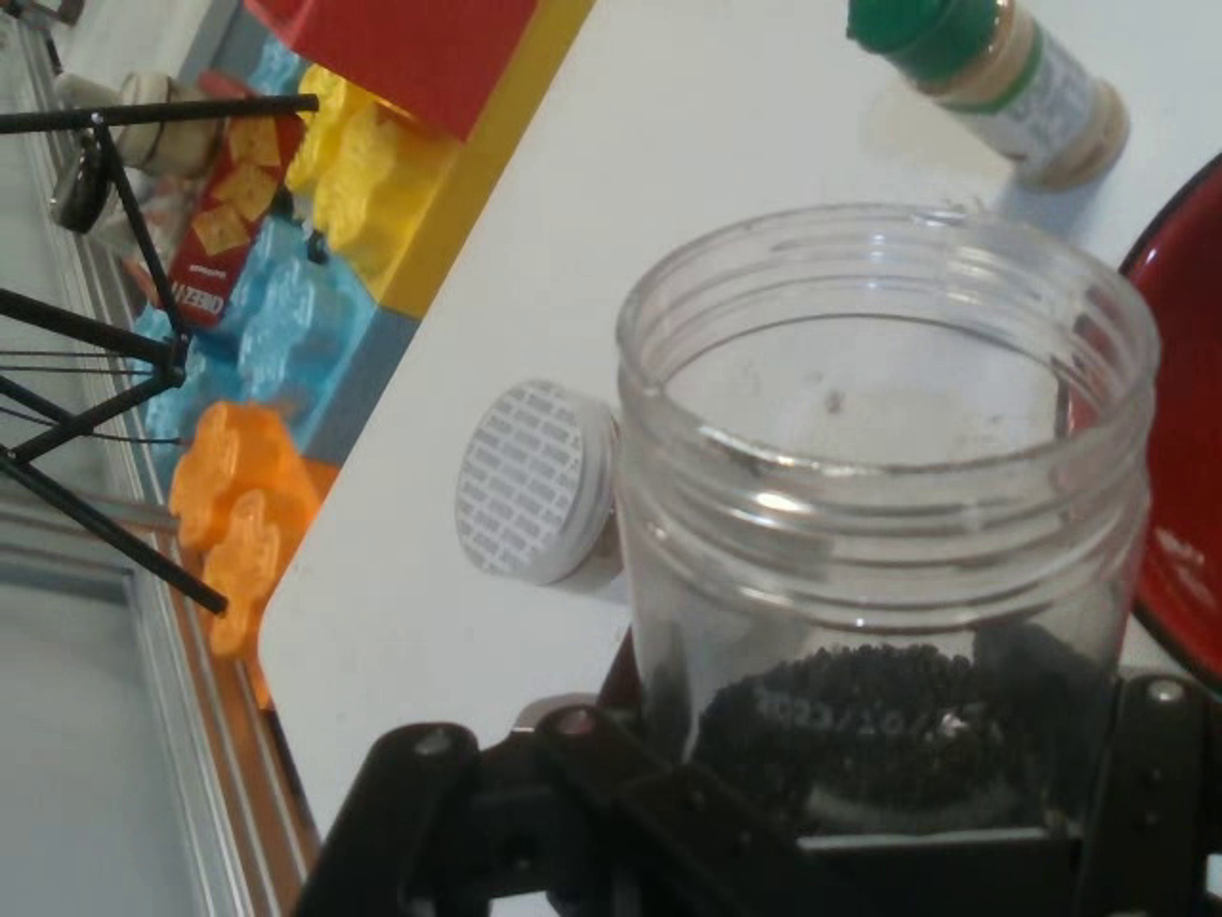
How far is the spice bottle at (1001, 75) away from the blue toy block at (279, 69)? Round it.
~37 inches
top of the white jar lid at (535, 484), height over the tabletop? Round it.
~5 inches
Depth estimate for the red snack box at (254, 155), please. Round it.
~41 inches
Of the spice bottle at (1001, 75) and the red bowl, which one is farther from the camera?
The spice bottle
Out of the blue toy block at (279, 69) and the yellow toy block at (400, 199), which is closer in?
The yellow toy block
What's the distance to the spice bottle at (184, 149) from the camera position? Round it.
~40 inches
